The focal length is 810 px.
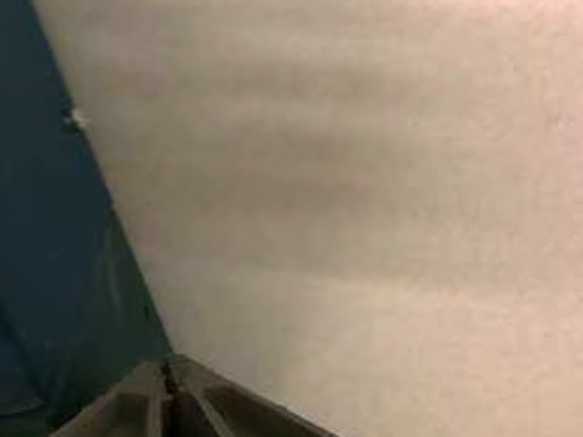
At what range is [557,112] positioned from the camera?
20.0 centimetres

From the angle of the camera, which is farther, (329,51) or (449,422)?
(449,422)

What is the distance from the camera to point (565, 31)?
0.629 feet

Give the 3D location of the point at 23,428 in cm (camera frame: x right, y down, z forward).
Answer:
(-4.2, 3.4, 12.1)

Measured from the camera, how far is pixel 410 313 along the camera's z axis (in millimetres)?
223

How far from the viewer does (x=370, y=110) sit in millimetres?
197

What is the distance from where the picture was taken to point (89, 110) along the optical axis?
192mm

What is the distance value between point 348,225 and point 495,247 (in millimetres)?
37

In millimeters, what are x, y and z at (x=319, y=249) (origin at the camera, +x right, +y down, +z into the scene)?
(6, 8, 213)

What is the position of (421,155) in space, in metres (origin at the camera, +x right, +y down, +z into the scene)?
(0.030, -0.015, 0.203)

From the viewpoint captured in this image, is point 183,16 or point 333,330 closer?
point 183,16

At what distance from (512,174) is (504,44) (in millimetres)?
32

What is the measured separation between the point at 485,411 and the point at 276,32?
12.3cm

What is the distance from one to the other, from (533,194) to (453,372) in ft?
0.180

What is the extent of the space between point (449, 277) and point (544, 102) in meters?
0.049

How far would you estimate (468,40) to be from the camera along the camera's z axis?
191mm

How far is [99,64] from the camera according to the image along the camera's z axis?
18.7cm

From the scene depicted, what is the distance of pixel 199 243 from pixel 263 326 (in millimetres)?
31

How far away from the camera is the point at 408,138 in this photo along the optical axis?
7.91 inches

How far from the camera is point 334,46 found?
0.190 metres

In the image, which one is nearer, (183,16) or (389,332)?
(183,16)
